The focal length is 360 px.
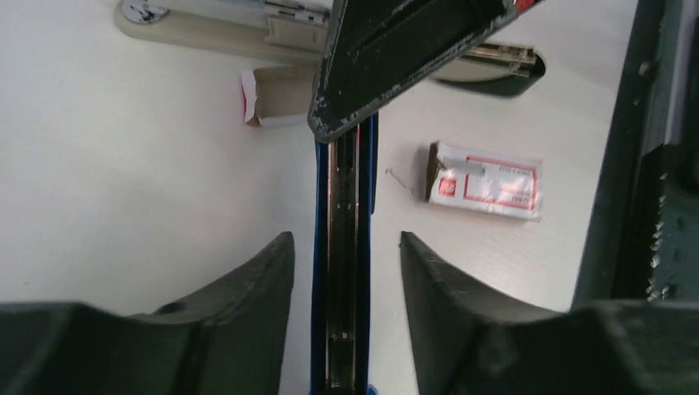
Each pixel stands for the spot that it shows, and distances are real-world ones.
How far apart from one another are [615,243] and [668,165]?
7.8cm

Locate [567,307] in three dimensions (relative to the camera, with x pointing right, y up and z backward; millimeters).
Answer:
(122, -61, -200)

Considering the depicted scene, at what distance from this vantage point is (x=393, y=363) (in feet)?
0.581

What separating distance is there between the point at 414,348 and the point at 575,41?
297 mm

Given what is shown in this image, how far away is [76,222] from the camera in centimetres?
18.5

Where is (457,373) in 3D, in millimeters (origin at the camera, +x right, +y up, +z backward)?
(20, -34, -69)

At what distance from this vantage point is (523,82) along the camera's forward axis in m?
0.238

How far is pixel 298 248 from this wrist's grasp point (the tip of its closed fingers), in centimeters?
5.3

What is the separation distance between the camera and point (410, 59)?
0.124m

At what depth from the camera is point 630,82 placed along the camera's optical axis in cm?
28.5

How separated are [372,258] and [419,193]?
0.166ft

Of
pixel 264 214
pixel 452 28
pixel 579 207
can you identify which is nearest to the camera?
pixel 452 28

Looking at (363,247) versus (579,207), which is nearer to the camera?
(363,247)

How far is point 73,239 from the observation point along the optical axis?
182mm

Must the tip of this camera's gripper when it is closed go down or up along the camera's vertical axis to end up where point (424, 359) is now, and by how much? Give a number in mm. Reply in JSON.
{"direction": "down", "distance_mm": 28}

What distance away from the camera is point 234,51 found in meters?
0.239

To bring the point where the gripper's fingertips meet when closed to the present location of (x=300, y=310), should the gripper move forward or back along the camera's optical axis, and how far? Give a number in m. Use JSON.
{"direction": "forward", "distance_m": 0.032}

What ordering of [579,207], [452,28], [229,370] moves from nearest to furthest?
[229,370] → [452,28] → [579,207]

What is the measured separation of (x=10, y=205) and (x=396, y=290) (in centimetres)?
20.8

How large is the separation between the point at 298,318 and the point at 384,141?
0.118m

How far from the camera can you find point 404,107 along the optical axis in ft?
0.788

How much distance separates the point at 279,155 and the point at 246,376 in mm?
154

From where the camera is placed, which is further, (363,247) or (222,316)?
(363,247)

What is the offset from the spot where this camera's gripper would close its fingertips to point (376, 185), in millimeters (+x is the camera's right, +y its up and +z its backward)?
(16, 26, -62)

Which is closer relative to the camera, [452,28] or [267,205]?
[452,28]

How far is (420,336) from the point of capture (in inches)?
4.11

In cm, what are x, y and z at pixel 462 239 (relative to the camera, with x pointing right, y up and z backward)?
(6.5, -2.3, -20.8)
